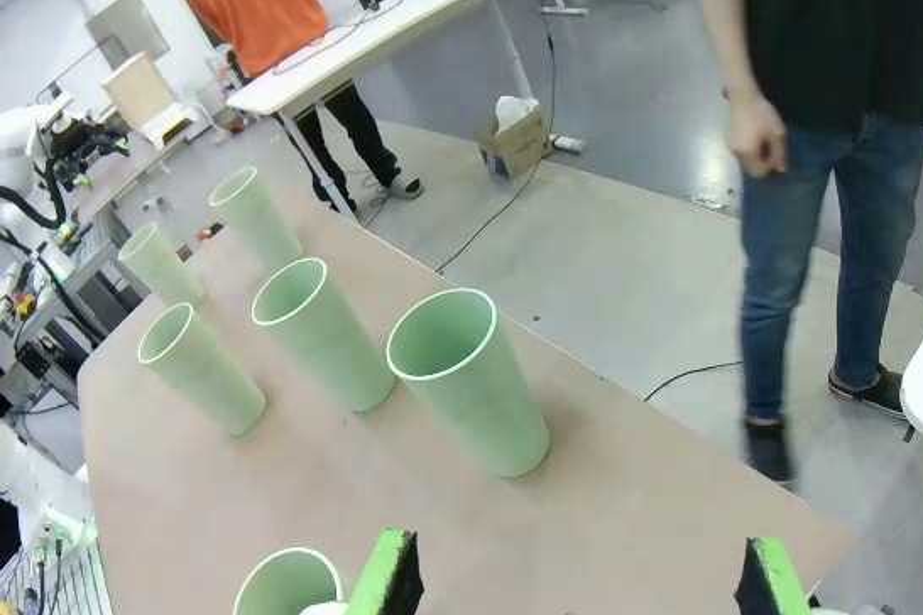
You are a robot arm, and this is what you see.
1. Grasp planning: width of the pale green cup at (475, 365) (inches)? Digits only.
2.9
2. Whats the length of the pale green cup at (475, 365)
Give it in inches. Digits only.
6.5
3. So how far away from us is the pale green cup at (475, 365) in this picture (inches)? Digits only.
16.5
